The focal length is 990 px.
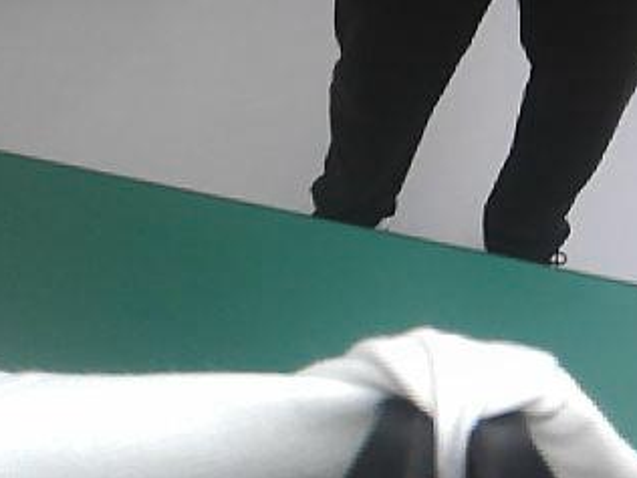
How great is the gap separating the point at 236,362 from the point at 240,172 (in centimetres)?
98.2

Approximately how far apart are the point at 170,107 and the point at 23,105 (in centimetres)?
23.5

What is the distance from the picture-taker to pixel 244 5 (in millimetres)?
1880

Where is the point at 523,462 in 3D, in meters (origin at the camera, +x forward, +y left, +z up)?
(0.100, -0.021, -0.023)

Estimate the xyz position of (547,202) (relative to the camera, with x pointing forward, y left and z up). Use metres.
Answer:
(1.246, -0.291, 0.046)

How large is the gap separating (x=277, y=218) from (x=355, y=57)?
0.401 meters

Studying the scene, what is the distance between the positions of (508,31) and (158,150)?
680 millimetres

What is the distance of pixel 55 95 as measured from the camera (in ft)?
5.632

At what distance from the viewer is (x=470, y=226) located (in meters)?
1.496

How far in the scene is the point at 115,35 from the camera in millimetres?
1821

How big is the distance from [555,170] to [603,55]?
209mm

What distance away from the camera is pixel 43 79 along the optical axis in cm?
174.5

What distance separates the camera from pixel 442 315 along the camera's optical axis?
0.641 metres

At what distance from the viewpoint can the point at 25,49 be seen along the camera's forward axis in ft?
5.903

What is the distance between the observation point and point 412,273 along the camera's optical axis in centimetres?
66.5

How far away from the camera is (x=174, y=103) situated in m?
1.699

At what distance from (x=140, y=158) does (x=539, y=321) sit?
1079 millimetres

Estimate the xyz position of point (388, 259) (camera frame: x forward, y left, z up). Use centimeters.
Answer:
(67.5, -4.7, -1.4)
